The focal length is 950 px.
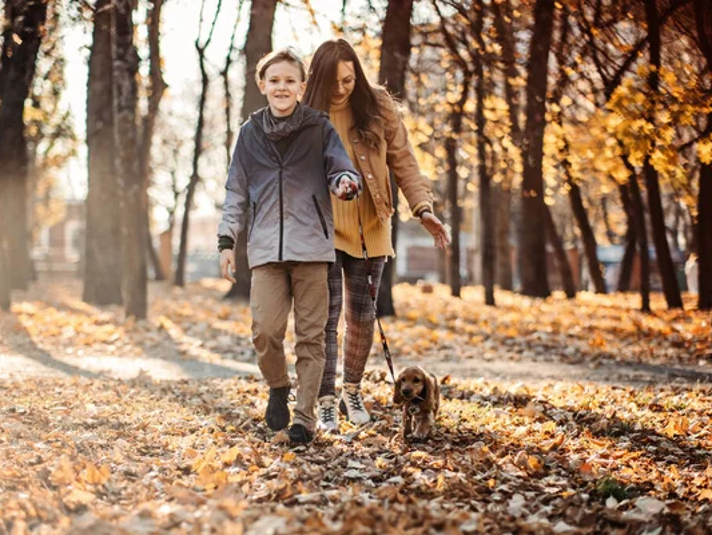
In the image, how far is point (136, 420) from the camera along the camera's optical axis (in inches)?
231

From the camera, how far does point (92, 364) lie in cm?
988

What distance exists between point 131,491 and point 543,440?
2.45 meters

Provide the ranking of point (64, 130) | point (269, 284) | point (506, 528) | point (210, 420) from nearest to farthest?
point (506, 528) → point (269, 284) → point (210, 420) → point (64, 130)

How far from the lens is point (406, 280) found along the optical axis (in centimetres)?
4731

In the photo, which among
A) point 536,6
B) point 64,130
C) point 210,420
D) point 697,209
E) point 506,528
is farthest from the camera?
point 64,130

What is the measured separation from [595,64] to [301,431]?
8.99 metres

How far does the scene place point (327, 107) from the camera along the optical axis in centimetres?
542

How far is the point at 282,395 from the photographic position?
17.5 feet

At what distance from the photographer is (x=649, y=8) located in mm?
12159

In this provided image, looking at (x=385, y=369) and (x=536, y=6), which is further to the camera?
(x=536, y=6)

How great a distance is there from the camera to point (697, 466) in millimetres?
5027

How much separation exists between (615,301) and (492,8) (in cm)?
1123

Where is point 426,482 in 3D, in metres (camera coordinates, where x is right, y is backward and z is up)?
(0.32, -4.35, -0.98)

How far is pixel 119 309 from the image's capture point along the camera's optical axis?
53.5ft

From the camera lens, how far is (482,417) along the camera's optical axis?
608cm

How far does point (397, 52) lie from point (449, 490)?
9.78 metres

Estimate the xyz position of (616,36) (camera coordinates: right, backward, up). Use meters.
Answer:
(3.36, -12.32, 2.97)

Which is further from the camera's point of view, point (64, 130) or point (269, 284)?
point (64, 130)

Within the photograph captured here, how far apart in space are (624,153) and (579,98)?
21.4 feet

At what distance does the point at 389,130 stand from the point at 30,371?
5159 millimetres

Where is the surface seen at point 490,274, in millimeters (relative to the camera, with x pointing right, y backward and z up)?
(2815, -19885, -153)
